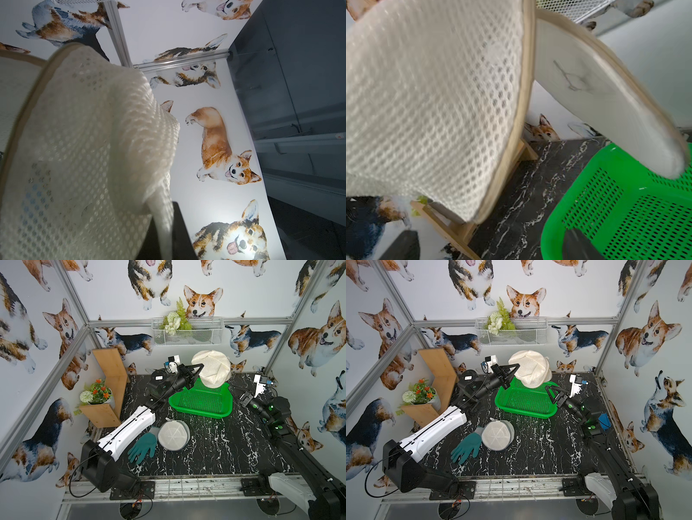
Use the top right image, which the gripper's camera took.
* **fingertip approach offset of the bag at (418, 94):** 0.041 m
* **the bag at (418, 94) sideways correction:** 0.036 m to the left
